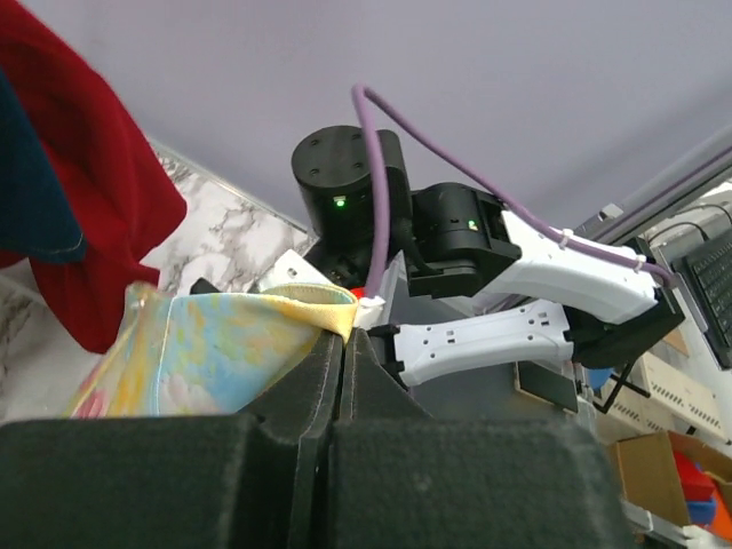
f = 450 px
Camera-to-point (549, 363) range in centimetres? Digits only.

90.5

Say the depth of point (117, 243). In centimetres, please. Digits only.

32.2

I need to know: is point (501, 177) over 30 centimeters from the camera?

Yes.

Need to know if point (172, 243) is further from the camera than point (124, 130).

Yes.

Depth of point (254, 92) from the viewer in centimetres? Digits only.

65.4

